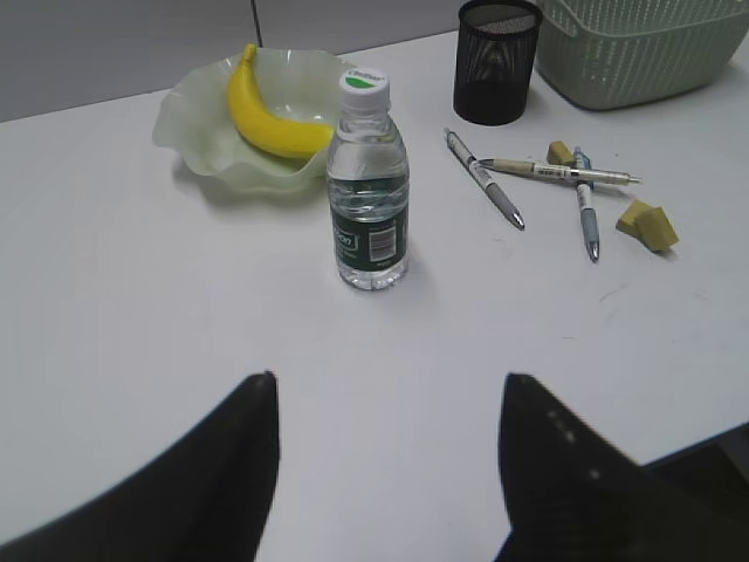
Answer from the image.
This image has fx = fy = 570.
- Which sits closer to the frame's right border: the dull yellow eraser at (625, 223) or the bottle at (368, 160)?
a. the dull yellow eraser
b. the bottle
- a
- Excluding the object nearer the left edge of the view, which one remains, the banana or the dull yellow eraser?
a. the dull yellow eraser
b. the banana
- a
- Suppose the banana is centered in the frame; which way should the camera turn to center the small yellow block at (659, 237) instead, right or left?
a. left
b. right
- b
- Using screen coordinates where y increases downward, is the dy needed to move a cursor from the dull yellow eraser to the banana positive or negative?
a. positive
b. negative
- b
- To move the small yellow block at (659, 237) farther from the middle of the picture, which way would it have to go, left or right?
a. right
b. left
- a
